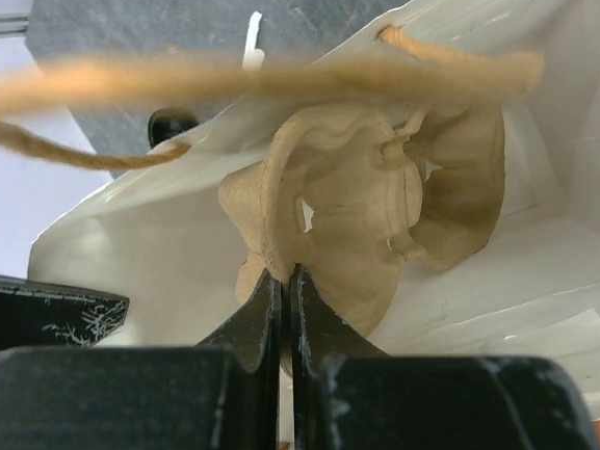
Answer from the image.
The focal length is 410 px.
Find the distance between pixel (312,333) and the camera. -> 9 centimetres.
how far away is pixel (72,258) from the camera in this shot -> 17 centimetres.
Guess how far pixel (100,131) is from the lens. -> 72 centimetres.
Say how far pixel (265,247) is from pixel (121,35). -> 59 centimetres.
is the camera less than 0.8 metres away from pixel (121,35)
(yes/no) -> Yes.
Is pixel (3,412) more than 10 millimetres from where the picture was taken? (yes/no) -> Yes.
